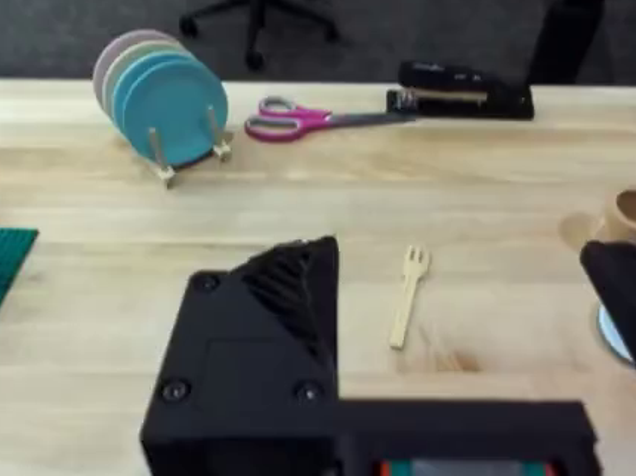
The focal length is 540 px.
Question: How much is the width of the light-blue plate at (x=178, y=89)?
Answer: about 11.2 cm

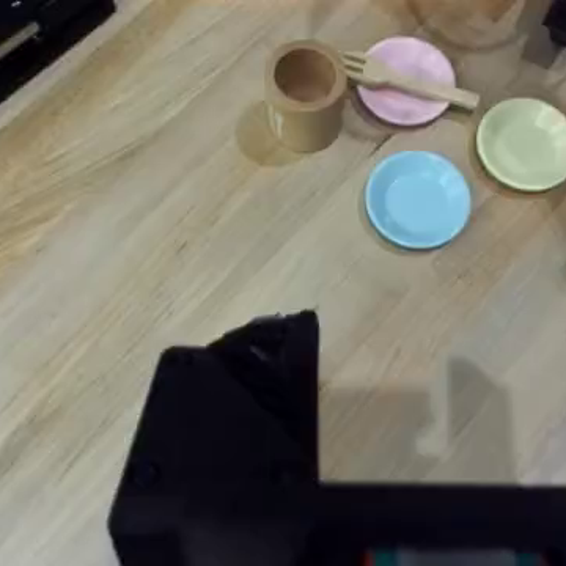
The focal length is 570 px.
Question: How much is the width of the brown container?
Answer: about 5.2 cm

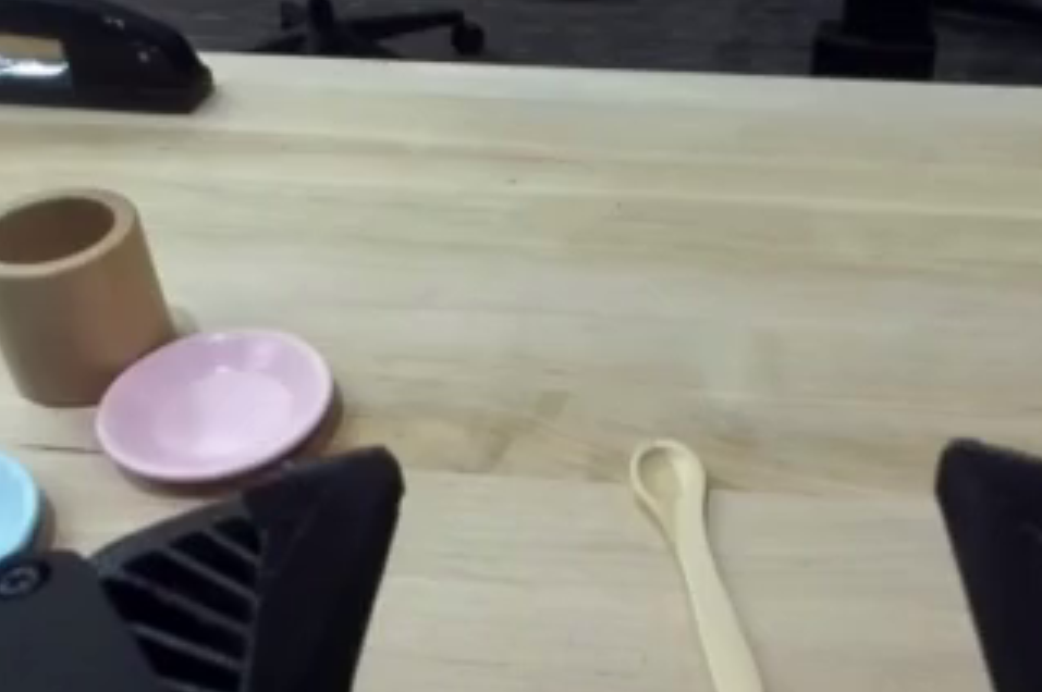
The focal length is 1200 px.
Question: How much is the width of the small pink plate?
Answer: about 7.7 cm

